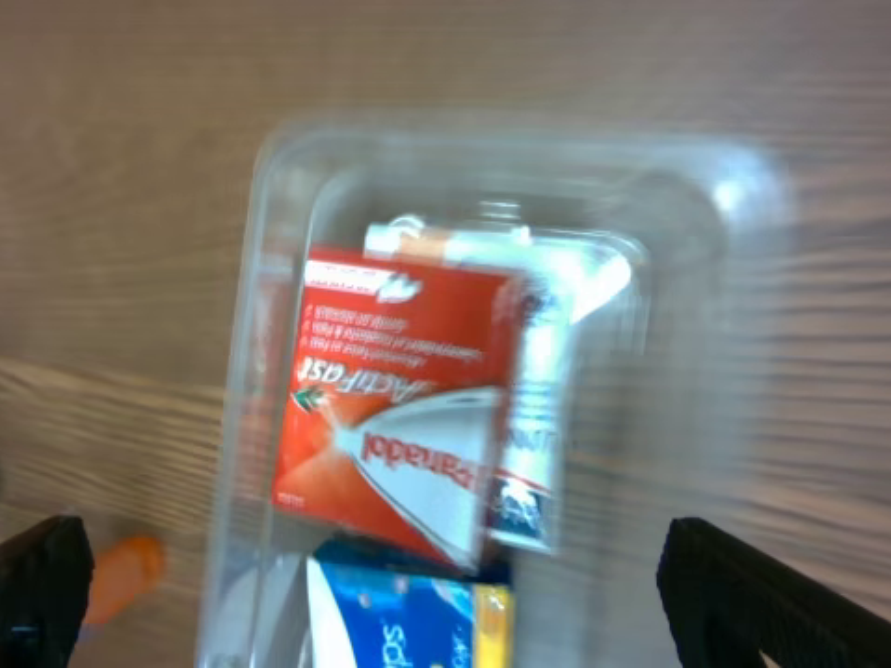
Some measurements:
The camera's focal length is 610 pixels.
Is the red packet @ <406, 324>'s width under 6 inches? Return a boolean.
true
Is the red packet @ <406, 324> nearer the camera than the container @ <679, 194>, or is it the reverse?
the red packet
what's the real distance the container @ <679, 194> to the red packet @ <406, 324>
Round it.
~0.13 metres
